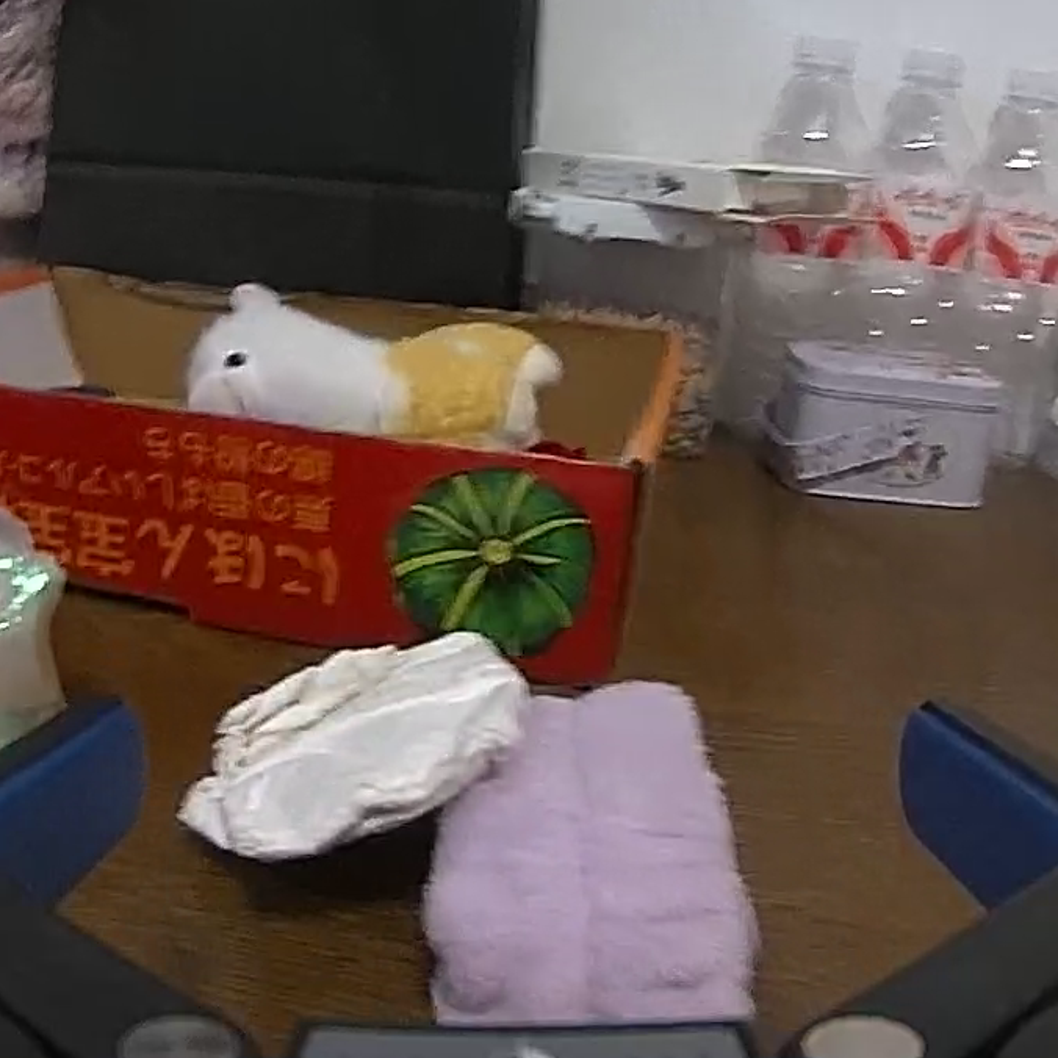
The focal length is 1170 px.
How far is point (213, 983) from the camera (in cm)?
20.3
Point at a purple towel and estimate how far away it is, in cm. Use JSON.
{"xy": [587, 889], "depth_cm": 18.0}
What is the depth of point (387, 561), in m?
0.335
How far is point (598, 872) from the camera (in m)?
0.184
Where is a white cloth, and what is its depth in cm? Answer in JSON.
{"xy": [370, 734], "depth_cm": 22.8}
